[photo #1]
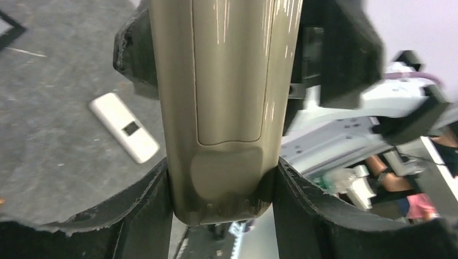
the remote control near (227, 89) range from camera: 9.3 centimetres
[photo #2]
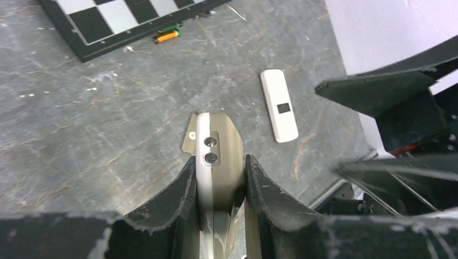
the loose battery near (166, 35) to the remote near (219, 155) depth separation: 26.1 centimetres
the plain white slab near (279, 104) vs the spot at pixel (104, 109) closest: the spot at pixel (104, 109)
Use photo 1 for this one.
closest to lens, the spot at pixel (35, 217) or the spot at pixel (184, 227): the spot at pixel (35, 217)
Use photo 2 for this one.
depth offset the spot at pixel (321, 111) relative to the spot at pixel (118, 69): 28.6 centimetres
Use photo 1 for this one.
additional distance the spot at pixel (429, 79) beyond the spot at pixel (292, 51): 26.0 centimetres
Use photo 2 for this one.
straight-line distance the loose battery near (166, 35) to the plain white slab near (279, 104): 22.9 centimetres
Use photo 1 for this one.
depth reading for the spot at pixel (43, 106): 39.2 centimetres
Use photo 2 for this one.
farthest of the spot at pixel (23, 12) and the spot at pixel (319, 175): the spot at pixel (319, 175)
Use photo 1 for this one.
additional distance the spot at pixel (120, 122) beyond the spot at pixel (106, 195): 6.3 centimetres
